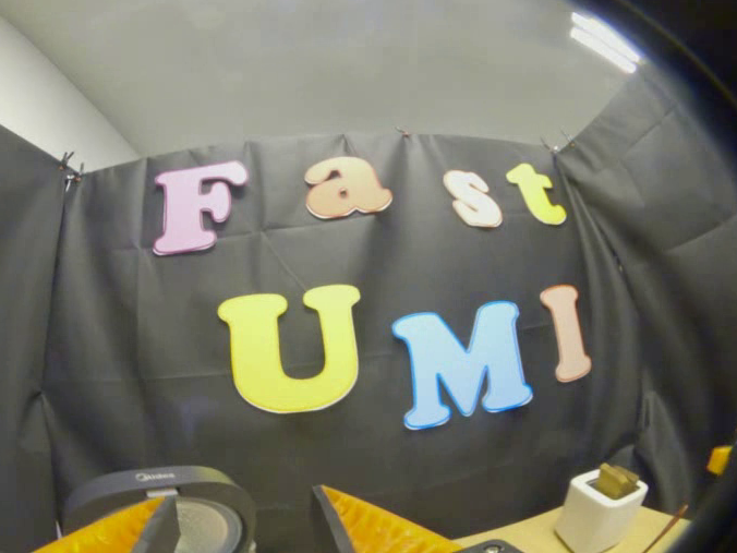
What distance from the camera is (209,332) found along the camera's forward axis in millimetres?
803

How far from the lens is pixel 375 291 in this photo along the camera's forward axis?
0.911 meters

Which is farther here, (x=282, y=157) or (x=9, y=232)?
(x=282, y=157)

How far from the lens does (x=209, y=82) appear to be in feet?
6.417

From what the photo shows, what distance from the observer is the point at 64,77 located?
1.348 m

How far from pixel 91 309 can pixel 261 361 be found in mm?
556

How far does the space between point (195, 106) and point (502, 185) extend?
2228mm

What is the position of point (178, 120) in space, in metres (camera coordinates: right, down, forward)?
(-1.334, -1.468, 2.200)

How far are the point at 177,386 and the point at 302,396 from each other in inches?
12.67

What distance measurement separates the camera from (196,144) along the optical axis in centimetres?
250.2

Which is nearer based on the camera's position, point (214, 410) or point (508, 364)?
point (214, 410)

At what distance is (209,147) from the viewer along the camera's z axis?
1100 millimetres

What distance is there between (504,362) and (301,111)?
7.853 ft

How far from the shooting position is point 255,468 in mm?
664

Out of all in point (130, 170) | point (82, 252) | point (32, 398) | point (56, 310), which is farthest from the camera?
point (130, 170)

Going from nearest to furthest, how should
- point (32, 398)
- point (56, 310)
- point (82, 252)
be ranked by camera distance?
point (32, 398) < point (56, 310) < point (82, 252)

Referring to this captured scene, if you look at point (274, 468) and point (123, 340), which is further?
point (123, 340)

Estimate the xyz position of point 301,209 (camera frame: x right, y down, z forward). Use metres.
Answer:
(-0.189, -0.226, 1.009)

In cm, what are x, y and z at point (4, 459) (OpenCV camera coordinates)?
(-83.3, 50.3, 36.7)

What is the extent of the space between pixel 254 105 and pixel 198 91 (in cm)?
43.2

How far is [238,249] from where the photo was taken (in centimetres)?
92.4

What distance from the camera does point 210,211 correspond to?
970 mm

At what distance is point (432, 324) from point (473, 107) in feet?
7.820
